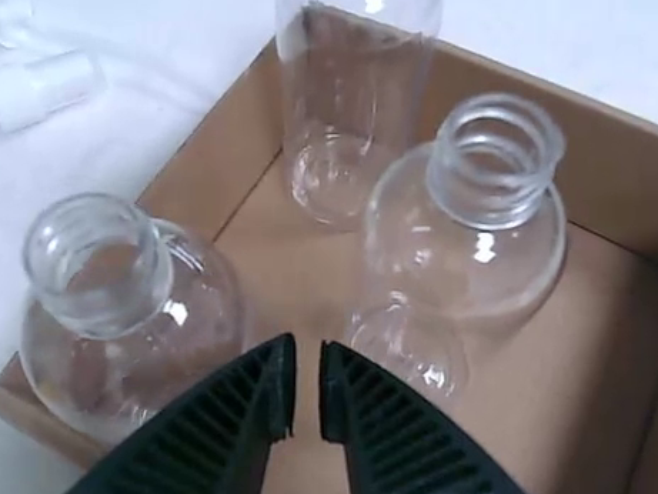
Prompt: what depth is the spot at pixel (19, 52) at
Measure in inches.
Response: 10.7 inches

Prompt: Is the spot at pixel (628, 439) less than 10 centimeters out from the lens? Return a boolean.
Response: false

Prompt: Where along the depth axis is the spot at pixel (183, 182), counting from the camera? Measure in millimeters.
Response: 195 millimeters

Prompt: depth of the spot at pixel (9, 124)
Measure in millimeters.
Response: 246 millimeters

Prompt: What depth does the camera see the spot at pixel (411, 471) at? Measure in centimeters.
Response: 9.5 centimeters

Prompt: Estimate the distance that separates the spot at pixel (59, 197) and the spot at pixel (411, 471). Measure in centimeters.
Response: 18.7 centimeters

